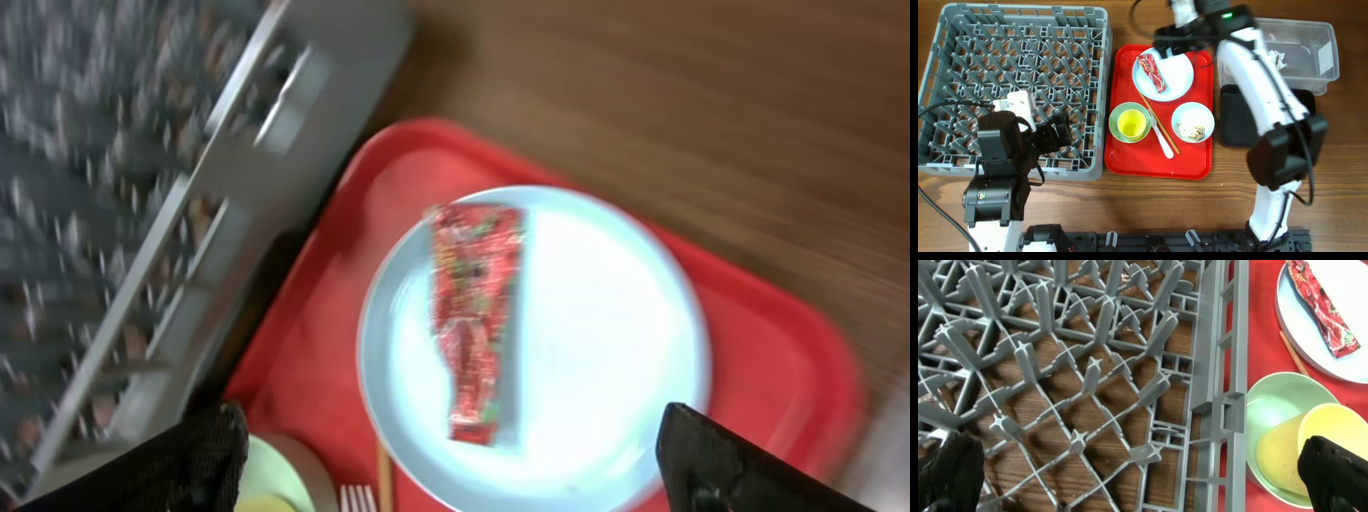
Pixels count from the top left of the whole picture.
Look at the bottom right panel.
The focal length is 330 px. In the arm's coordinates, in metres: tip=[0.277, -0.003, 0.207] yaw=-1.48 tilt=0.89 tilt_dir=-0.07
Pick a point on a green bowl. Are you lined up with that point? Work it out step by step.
Green bowl: at (1261, 410)
Spot straight below the gripper: (1092, 472)
Gap right in the image ≈ 0.170 m
Gap up in the image ≈ 0.064 m
Image right, in the arm's axes = (cos(yaw), sin(yaw)) = (cos(-1.48), sin(-1.48)) = (0.091, -0.996)
Image up, in the arm's axes = (-sin(yaw), cos(yaw)) = (0.996, 0.091)
Move = gap right · image right + gap up · image up = 0.170 · (0.091, -0.996) + 0.064 · (0.996, 0.091) = (0.079, -0.163) m
New position = tip + move = (0.277, -0.003) + (0.079, -0.163) = (0.356, -0.166) m
Distance to move = √(0.079² + (-0.163)²) = 0.181 m
Lined up (within 0.02 m)? 0.181 ≥ 0.02, so no
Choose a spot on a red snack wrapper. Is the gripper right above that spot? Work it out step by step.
Red snack wrapper: at (1322, 307)
Spot straight below the gripper: (1092, 472)
Gap right in the image ≈ 0.263 m
Gap up in the image ≈ 0.190 m
Image right, in the arm's axes = (cos(yaw), sin(yaw)) = (cos(-1.48), sin(-1.48)) = (0.091, -0.996)
Image up, in the arm's axes = (-sin(yaw), cos(yaw)) = (0.996, 0.091)
Move = gap right · image right + gap up · image up = 0.263 · (0.091, -0.996) + 0.190 · (0.996, 0.091) = (0.213, -0.245) m
New position = tip + move = (0.277, -0.003) + (0.213, -0.245) = (0.490, -0.248) m
Distance to move = √(0.213² + (-0.245)²) = 0.325 m
Lined up (within 0.02 m)? 0.325 ≥ 0.02, so no
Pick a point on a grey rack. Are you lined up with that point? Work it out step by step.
Grey rack: at (1073, 307)
Spot straight below the gripper: (1092, 472)
Gap right in the image ≈ -0.031 m
Gap up in the image ≈ 0.147 m
Image right, in the arm's axes = (cos(yaw), sin(yaw)) = (cos(-1.48), sin(-1.48)) = (0.091, -0.996)
Image up, in the arm's axes = (-sin(yaw), cos(yaw)) = (0.996, 0.091)
Move = gap right · image right + gap up · image up = -0.031 · (0.091, -0.996) + 0.147 · (0.996, 0.091) = (0.144, 0.044) m
New position = tip + move = (0.277, -0.003) + (0.144, 0.044) = (0.421, 0.041) m
Distance to move = √(0.144² + 0.044²) = 0.151 m
Lined up (within 0.02 m)? 0.151 ≥ 0.02, so no
